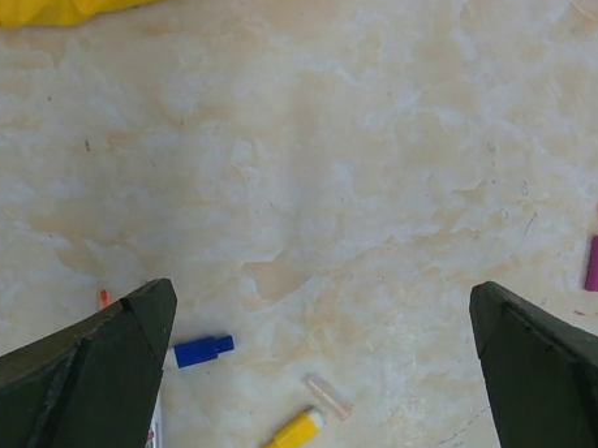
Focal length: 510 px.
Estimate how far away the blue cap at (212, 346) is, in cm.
28.5
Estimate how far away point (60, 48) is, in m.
0.297
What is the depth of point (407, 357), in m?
0.329
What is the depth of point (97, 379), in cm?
9.9
